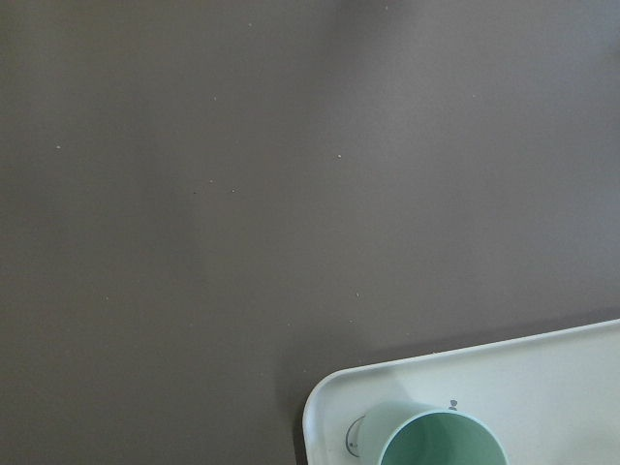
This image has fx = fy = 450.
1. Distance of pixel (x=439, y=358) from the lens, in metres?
The depth is 0.337m.
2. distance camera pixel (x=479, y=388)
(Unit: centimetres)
33.8cm or so.
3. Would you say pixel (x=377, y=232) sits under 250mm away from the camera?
no
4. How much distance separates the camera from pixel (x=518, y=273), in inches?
Depth: 14.2in.
